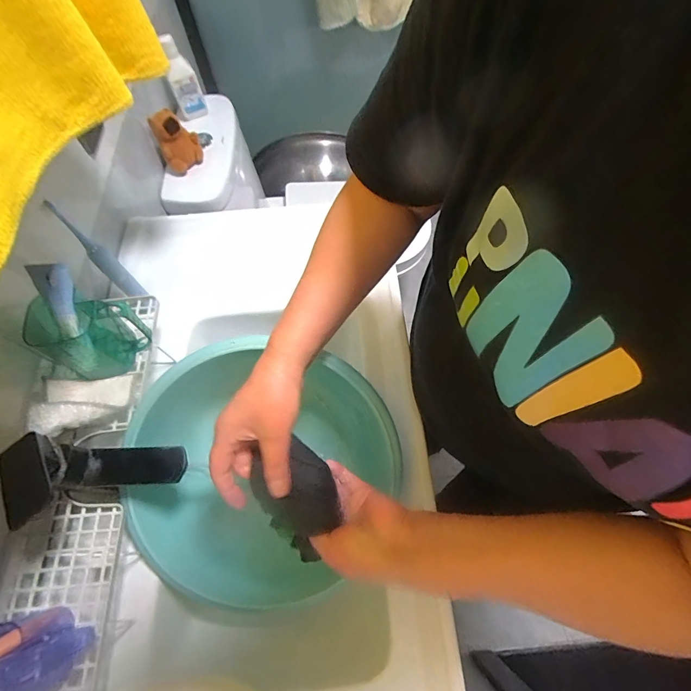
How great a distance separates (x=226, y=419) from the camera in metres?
0.334

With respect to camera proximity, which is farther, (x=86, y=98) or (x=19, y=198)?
(x=86, y=98)

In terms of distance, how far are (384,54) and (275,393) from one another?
3.947 ft

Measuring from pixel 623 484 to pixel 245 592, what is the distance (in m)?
0.443

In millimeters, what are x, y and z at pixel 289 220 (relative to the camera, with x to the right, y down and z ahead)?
(-110, -248, 726)

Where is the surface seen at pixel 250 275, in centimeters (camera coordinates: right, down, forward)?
(-19.9, -14.6, 77.0)

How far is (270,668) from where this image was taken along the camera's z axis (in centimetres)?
40.7

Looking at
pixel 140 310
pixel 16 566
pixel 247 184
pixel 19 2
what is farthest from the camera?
pixel 247 184

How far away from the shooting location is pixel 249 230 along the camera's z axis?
696 mm

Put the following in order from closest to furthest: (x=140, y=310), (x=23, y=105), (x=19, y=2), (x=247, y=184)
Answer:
(x=19, y=2) < (x=23, y=105) < (x=140, y=310) < (x=247, y=184)

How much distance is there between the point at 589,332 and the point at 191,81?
95.4 cm

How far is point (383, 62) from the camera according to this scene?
1.106 metres

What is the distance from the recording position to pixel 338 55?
100.5cm

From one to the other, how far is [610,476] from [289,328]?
0.855 feet

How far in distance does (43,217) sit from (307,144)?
911 mm

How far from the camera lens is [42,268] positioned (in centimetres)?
40.6

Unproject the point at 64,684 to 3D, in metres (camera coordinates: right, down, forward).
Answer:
(-0.273, 0.330, 0.357)

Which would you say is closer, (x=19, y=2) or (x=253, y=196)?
(x=19, y=2)

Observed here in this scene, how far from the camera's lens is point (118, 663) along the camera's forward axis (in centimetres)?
40.4

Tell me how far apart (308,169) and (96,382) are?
3.273 feet

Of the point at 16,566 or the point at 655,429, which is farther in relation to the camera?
the point at 16,566

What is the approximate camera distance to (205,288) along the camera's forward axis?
0.734 metres

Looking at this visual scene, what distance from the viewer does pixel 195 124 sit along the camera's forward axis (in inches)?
33.42
